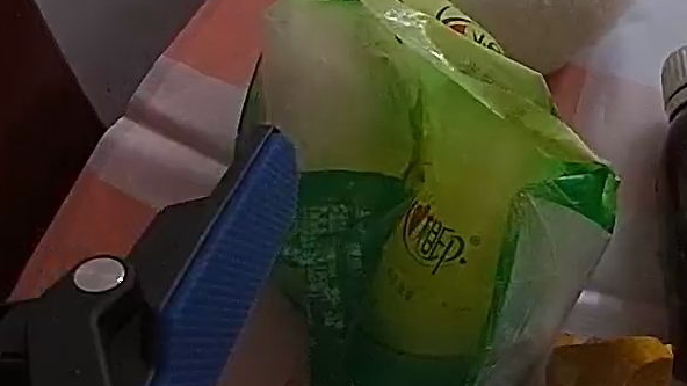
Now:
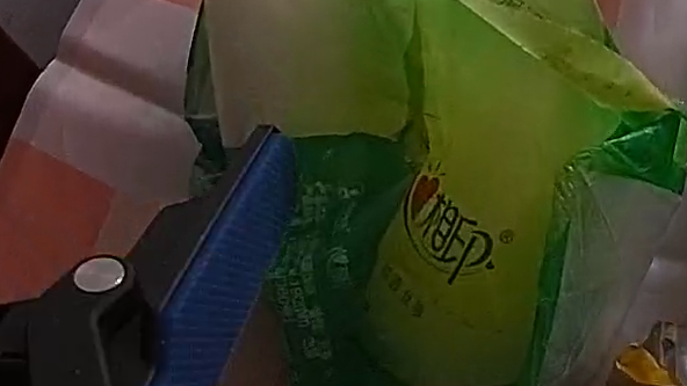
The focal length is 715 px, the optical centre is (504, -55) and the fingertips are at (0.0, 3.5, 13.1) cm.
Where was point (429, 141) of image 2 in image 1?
[424, 178]
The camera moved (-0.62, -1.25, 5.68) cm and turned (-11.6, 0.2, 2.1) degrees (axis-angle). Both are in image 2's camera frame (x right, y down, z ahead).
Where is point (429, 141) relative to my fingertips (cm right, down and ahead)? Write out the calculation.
Match in image 1: (424, 178)
Lens distortion: small
Without the rotation = (424, 178) rotated by (11.6, -0.2, -2.1) degrees = (431, 29)
Parallax in y = 29 - 141 = -112 px
Pixels from centre = 29 - (-55) = 84 px
Depth = (focal length × move down - pixels from centre × move ahead) / parallax = (715 × (-1.25) - 84 × 5.68) / (-112) = (-893.75 - 477.12) / (-112) = -1370.87 / (-112) = 12.2 cm
Right of the camera ≈ -1.3 cm
Down from the camera ≈ 3.5 cm
From the fingertips = (right, down, depth) - fingertips = (-1.3, 3.5, 12.2) - (0.0, 3.5, 13.1) = (-1.3, 0.0, -0.9) cm
Between the fingers? yes
